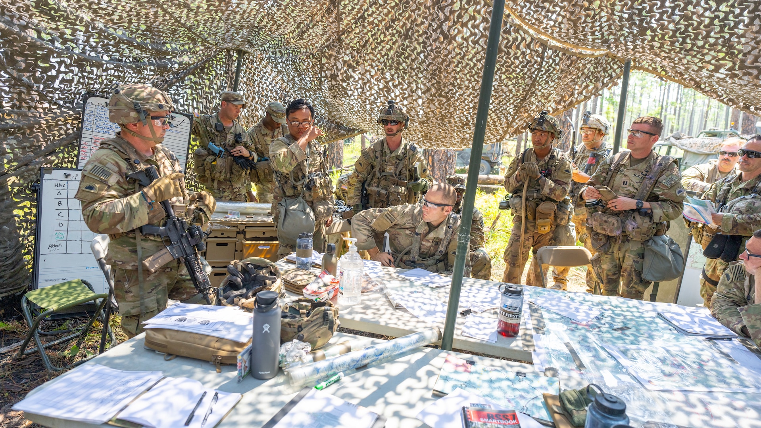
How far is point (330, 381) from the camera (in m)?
1.447
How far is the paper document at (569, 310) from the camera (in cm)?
225.2
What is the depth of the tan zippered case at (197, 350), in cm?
153.6
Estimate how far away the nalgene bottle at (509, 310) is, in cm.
186.6
